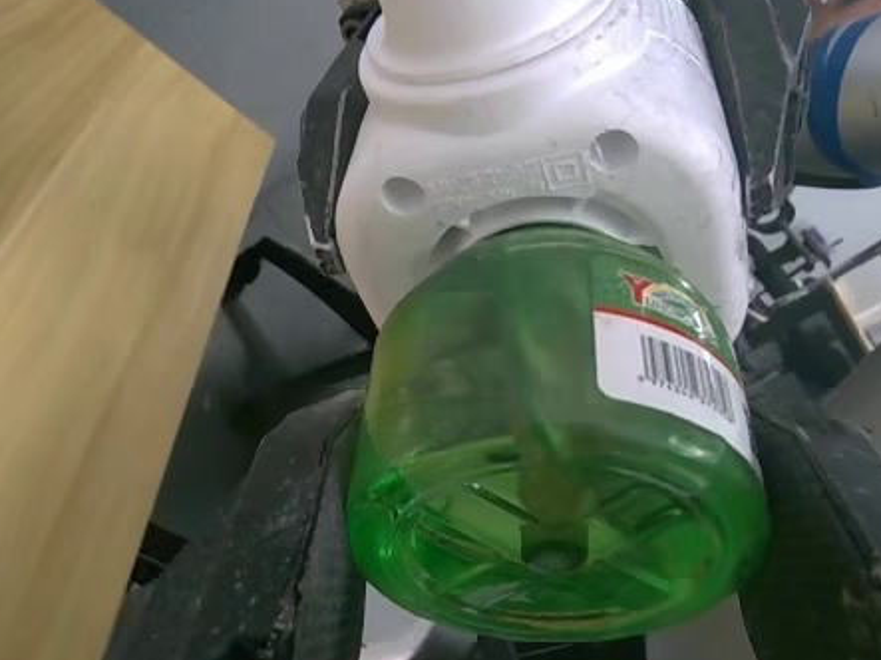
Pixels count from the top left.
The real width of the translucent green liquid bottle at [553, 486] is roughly 3.7 centimetres.
